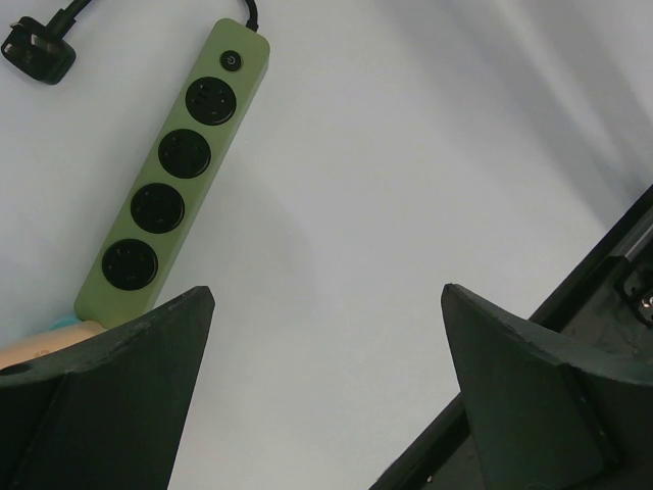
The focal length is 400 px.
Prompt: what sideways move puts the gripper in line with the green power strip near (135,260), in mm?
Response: left: 139

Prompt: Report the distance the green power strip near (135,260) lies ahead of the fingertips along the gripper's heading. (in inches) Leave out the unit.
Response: 3.7

